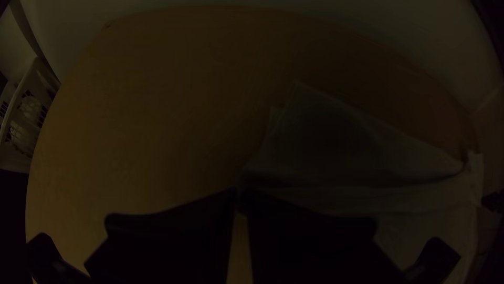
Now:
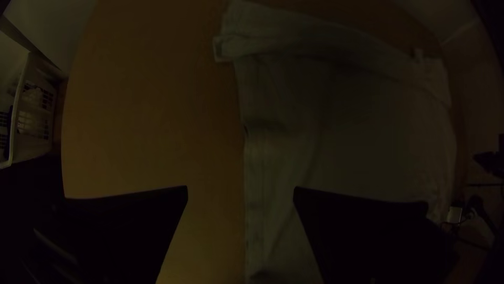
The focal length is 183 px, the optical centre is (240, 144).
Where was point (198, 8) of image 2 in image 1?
[226, 73]
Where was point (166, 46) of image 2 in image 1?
[158, 144]
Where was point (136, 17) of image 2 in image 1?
[130, 65]
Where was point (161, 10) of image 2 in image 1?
[166, 63]
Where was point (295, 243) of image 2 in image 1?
out of view
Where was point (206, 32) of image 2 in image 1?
[233, 133]
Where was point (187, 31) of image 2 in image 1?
[198, 121]
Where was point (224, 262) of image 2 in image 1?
out of view
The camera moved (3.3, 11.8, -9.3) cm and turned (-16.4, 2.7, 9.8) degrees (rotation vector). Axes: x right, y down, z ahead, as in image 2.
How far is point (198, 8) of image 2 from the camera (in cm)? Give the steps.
Match in image 1: (226, 73)
Lens distortion: too large to triangulate
Depth by eye ≈ 23.4 cm
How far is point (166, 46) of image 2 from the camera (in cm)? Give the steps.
Match in image 1: (158, 144)
Lens distortion: too large to triangulate
Depth by eye ≈ 22.2 cm
